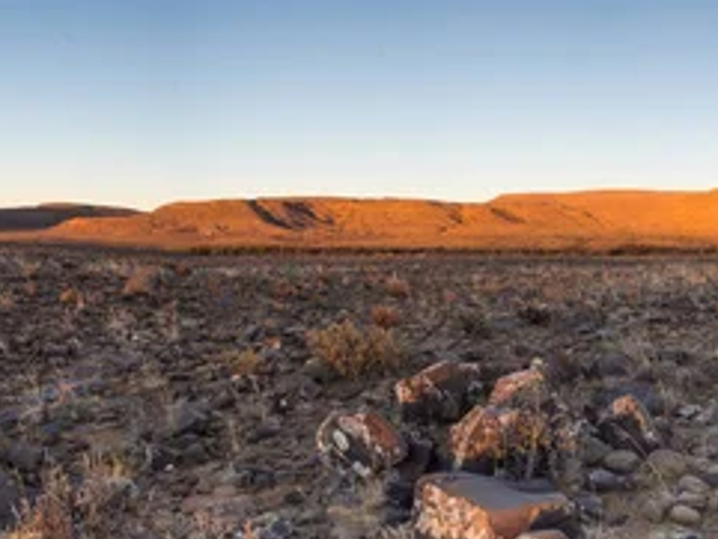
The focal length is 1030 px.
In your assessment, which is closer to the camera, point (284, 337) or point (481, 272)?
point (284, 337)

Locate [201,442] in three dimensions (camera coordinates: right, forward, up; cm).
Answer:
(-93, 616, -103)

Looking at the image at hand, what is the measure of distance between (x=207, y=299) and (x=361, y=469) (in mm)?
9642

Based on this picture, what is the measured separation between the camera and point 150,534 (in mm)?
4849

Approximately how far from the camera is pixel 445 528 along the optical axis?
4383 millimetres

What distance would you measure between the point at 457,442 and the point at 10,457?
2.49m

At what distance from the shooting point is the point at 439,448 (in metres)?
5.62

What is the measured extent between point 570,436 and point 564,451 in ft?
0.28

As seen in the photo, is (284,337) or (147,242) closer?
(284,337)

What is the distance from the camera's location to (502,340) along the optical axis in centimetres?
962

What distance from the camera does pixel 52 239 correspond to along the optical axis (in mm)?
68099

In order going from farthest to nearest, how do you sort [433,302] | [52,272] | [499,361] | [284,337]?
[52,272] → [433,302] → [284,337] → [499,361]

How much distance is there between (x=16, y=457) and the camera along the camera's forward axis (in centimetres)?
580

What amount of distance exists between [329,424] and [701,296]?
396 inches

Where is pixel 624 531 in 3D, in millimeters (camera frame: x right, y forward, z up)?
(1187, 4430, -1172)

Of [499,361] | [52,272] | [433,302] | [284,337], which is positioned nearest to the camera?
[499,361]

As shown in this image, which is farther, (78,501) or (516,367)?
(516,367)

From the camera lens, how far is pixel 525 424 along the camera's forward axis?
16.9ft

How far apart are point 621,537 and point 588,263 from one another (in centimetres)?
2656

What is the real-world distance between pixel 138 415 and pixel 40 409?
2.16 feet

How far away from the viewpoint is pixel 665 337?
934cm

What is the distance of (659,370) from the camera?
23.0ft

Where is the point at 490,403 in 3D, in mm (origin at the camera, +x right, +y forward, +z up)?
(724, 5559, -738)
